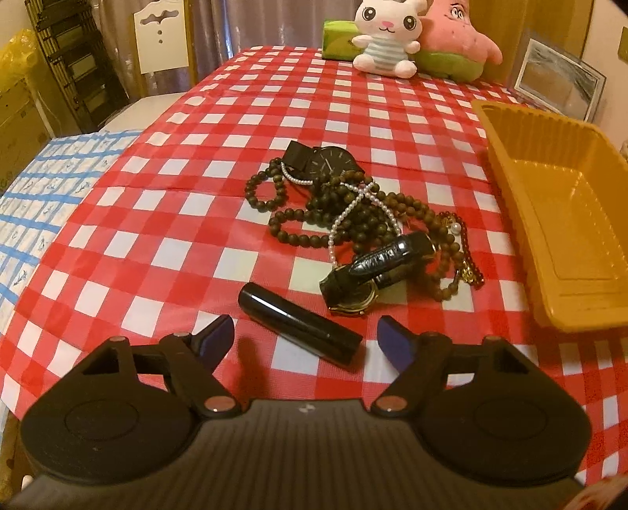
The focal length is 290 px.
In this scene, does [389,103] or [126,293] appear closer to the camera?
[126,293]

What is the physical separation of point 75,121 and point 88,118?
11.4 cm

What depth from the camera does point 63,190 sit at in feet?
2.268

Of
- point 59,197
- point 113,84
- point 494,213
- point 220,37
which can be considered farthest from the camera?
point 113,84

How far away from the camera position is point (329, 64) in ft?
1.594

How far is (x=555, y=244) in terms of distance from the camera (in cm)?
20.9

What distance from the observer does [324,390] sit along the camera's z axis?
0.151m

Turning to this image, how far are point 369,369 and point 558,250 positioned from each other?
8.75 inches

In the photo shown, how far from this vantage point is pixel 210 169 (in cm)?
27.2

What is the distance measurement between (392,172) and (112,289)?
0.270m

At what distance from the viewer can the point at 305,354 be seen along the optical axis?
0.538ft

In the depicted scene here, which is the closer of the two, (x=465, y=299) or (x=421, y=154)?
(x=465, y=299)

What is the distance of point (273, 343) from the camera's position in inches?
6.63

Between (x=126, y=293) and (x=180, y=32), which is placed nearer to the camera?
(x=126, y=293)

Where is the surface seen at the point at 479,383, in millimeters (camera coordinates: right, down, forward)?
(45, 35, 60)

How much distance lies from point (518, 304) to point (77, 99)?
2.168 metres

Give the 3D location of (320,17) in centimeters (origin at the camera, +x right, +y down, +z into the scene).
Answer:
(6.7, -112.7, 109.3)

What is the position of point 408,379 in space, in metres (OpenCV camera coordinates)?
(0.027, 0.035, 0.070)

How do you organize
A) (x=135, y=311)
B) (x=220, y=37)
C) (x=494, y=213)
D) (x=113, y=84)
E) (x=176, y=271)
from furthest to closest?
(x=113, y=84) → (x=220, y=37) → (x=494, y=213) → (x=176, y=271) → (x=135, y=311)

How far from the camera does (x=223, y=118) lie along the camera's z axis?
1.116 feet

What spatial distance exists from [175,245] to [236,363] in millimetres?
107

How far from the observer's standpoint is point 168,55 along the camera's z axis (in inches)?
42.37

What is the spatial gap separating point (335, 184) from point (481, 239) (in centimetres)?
13.7
